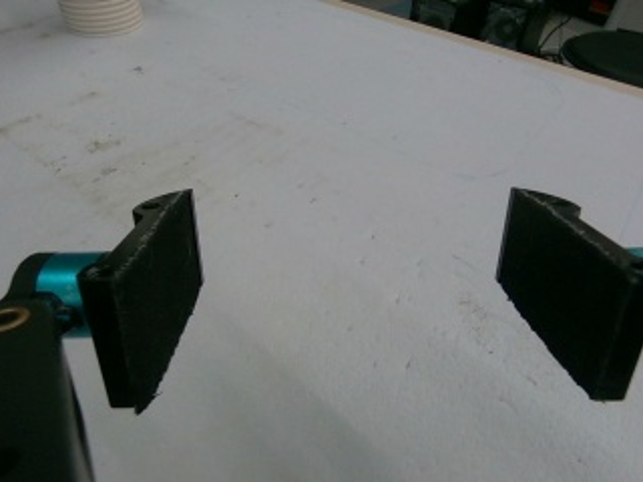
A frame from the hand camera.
### Compare the spot at pixel (95, 65) with the spot at pixel (581, 252): which one is closer to the camera?
The spot at pixel (581, 252) is nearer the lens.

### What is the distance between the camera and the spot at pixel (232, 33)?
16.7 inches.

### Need depth of the spot at pixel (541, 436) from the camera.
About 6.3 inches.

### Say how far the spot at pixel (95, 65) is from the spot at pixel (459, 458).
Roughly 15.4 inches.

### Let me know the depth of the spot at pixel (459, 458).
I'd say 6.1 inches.

